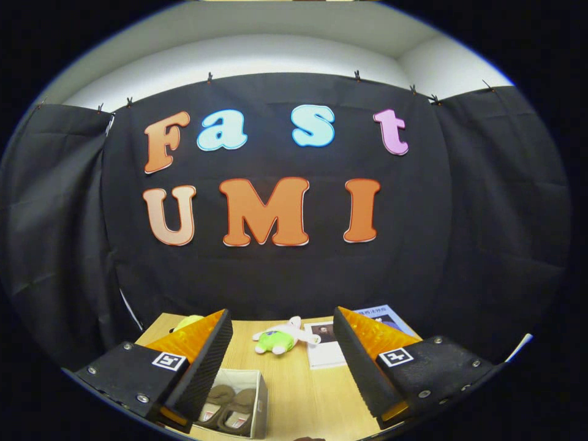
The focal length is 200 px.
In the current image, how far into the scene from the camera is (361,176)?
797 mm

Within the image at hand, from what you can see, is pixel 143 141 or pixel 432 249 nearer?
pixel 143 141

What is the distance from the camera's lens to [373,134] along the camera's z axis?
78.6 cm

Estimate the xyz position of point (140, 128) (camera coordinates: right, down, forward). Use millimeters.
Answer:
(-773, -559, 698)

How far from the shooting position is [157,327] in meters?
0.602

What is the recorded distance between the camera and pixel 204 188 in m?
0.755

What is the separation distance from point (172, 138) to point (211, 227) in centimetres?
51.6

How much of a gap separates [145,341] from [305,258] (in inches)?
31.73

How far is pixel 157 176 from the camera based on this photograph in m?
0.735

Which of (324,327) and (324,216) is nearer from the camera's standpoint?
(324,327)

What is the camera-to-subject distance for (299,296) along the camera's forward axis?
0.832 m

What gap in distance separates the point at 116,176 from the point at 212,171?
1.931ft

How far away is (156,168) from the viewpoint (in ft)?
2.403

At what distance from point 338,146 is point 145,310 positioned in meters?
1.353

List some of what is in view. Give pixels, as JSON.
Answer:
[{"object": "open white storage box", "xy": [258, 401]}, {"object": "wooden table", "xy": [307, 398]}]

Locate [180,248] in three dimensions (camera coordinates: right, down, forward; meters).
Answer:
(-0.496, 0.140, 0.772)

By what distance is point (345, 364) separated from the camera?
456mm

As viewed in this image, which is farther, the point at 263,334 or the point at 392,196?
the point at 392,196
